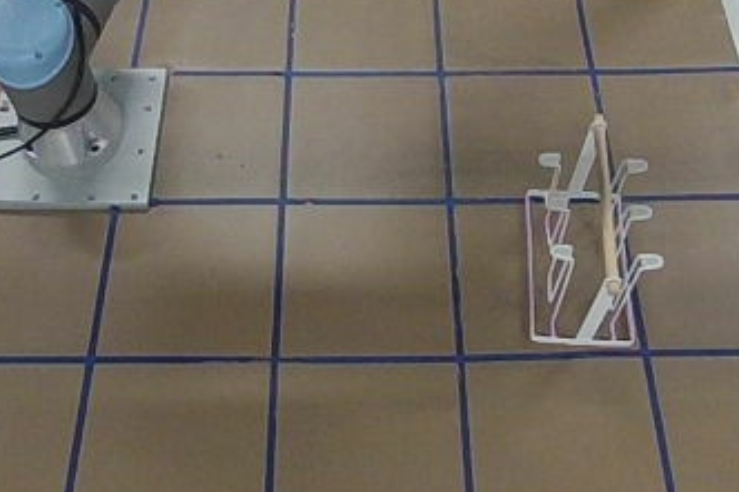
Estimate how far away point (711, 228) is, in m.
1.150
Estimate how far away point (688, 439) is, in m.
1.004
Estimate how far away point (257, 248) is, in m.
1.143
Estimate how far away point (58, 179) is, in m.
1.185
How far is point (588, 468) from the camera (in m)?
0.991
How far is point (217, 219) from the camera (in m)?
1.165
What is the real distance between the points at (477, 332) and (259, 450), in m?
0.317
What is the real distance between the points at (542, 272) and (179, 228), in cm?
50.8
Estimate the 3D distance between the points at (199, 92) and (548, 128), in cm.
54.1
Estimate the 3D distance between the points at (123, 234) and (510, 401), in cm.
57.6
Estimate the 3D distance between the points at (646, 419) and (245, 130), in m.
0.695
